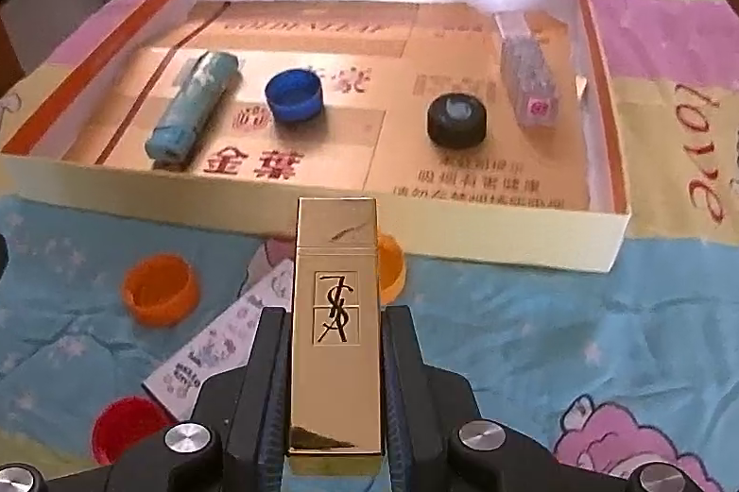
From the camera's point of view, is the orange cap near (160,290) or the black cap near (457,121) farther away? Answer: The black cap
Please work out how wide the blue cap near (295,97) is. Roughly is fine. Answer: 30 millimeters
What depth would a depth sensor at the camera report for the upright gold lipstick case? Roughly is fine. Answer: 123 millimeters
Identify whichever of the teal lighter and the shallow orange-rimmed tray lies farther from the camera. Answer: The teal lighter
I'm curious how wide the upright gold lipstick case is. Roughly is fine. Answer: 17 millimeters
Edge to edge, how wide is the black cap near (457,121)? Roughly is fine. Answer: 29 millimeters
